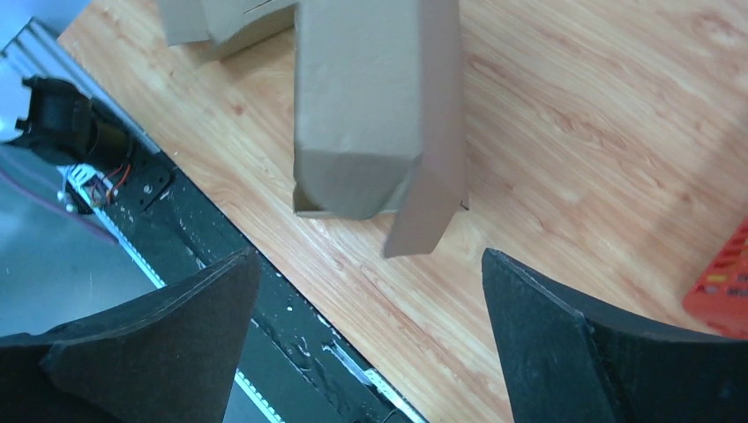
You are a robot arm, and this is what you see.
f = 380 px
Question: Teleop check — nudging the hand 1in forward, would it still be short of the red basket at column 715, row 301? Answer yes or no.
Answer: yes

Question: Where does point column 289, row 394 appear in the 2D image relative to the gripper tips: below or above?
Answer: below

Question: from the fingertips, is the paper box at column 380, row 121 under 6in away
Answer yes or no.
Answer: yes

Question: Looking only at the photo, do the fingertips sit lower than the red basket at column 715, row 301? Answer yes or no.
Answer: no

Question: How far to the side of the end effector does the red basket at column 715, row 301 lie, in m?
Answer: right 0.30m

